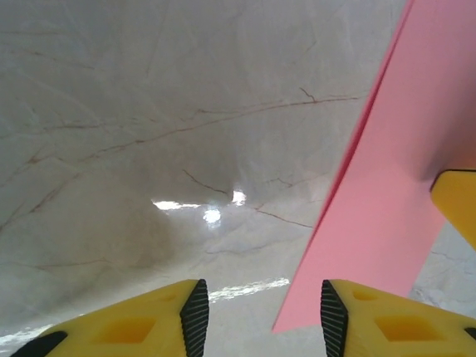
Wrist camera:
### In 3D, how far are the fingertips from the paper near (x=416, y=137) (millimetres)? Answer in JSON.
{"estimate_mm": 93}

